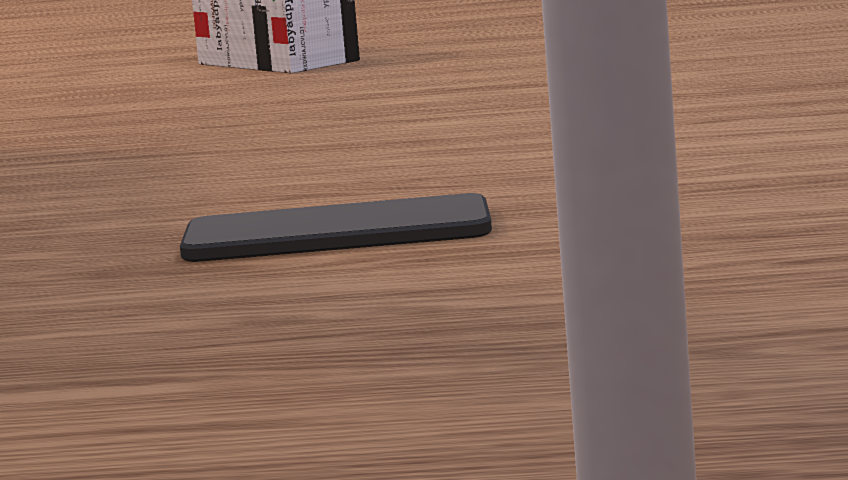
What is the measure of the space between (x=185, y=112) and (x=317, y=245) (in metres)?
0.475

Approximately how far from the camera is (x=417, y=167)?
1.282 metres

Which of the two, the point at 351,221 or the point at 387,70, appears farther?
the point at 387,70

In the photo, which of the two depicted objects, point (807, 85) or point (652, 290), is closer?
point (652, 290)

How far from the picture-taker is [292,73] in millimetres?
1684

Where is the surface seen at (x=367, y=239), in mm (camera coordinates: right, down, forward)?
(-26, 0, 1091)

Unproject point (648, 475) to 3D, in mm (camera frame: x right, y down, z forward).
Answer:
(51, 54, 542)

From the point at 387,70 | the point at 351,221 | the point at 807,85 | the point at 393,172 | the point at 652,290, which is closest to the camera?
the point at 652,290

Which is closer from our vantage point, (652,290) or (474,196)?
(652,290)

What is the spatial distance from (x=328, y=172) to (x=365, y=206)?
147mm

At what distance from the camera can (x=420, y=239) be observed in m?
1.092

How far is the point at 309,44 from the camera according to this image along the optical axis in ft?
5.544

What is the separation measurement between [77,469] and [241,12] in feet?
3.142

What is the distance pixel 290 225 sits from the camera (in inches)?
43.93

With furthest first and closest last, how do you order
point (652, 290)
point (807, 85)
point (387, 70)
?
point (387, 70) → point (807, 85) → point (652, 290)

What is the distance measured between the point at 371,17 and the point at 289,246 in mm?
906

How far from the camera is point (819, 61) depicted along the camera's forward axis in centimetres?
153.3

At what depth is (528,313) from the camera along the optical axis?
946 millimetres

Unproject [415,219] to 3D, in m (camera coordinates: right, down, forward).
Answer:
(-0.004, -0.010, 1.105)

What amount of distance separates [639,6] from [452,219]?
580 millimetres

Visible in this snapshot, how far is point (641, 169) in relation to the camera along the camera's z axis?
1.730 feet

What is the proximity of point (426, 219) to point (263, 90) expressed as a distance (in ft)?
1.743

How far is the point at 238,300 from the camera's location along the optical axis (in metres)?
1.010
